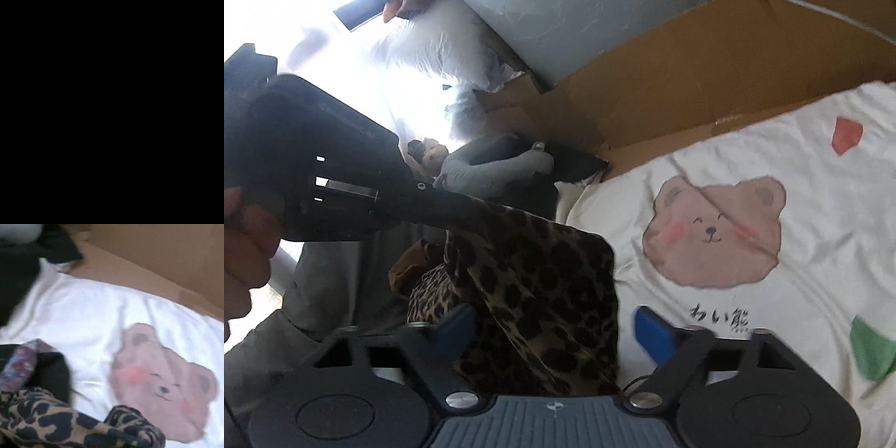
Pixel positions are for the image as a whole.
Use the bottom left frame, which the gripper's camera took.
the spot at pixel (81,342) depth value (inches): 18.6
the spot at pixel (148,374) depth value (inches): 17.9
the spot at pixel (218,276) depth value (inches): 21.9
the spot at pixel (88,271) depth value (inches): 24.2
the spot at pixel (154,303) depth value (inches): 21.8
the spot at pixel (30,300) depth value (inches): 19.2
